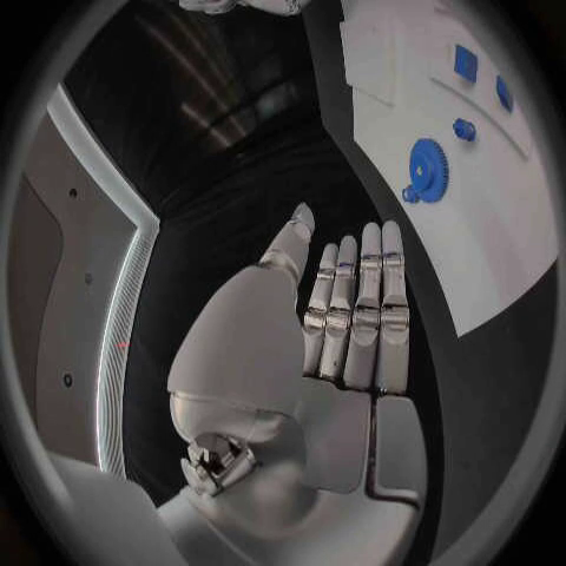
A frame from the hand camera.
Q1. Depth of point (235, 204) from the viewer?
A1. 113.2 cm or so.

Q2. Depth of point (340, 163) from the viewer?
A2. 94.2 cm or so.

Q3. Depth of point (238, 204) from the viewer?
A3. 111.5 cm or so.

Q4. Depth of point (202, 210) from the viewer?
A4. 127.7 cm or so.

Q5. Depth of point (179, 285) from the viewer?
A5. 106.5 cm or so.

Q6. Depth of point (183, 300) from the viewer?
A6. 100.8 cm or so.

